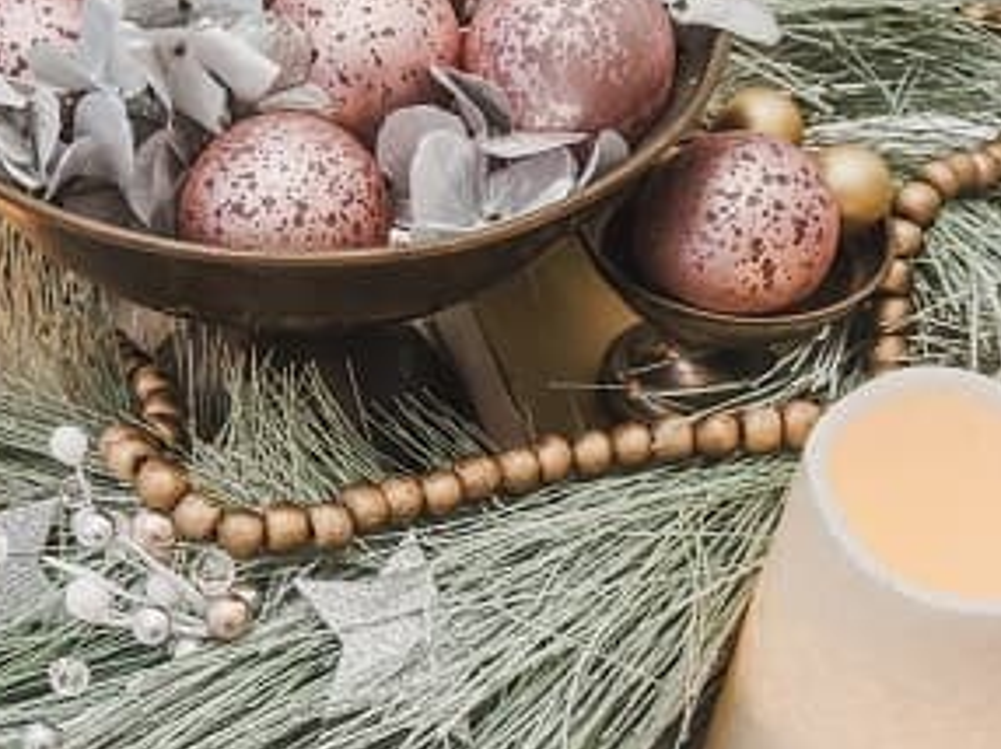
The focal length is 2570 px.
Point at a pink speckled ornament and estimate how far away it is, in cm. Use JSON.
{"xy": [575, 43], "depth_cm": 84.1}
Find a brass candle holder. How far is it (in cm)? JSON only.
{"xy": [712, 337], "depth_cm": 89.5}
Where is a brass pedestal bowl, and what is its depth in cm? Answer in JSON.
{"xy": [264, 274], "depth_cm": 80.1}
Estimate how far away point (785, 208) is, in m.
0.874
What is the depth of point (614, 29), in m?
0.843
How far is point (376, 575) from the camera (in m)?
0.839
